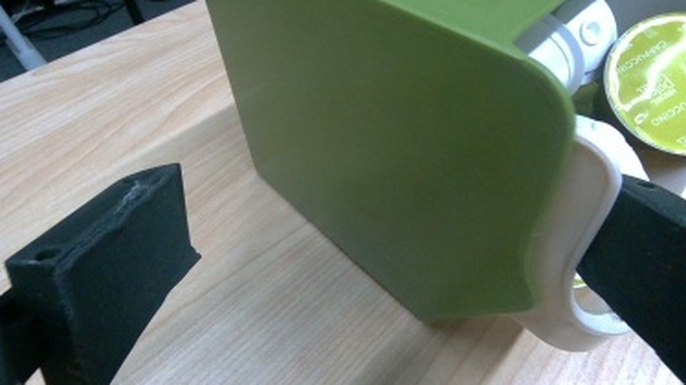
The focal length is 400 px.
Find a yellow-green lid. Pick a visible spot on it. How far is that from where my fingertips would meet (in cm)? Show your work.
Where the fingertips would meet: at (377, 191), depth ≈ 11.2 cm
Yellow-green lid: at (668, 57), depth ≈ 14.8 cm
Forward = object depth − fingertip depth = 14.8 − 11.2 = 3.6 cm
Right of the fingertips ≈ 11.3 cm
Down from the fingertips ≈ -4.8 cm
Straight-line distance = √(forward² + right² + down²) = √(3.6² + 11.3² + (-4.8)²) = 12.8 cm
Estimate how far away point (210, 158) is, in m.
0.235
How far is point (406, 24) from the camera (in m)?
0.087
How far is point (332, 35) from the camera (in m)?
0.109
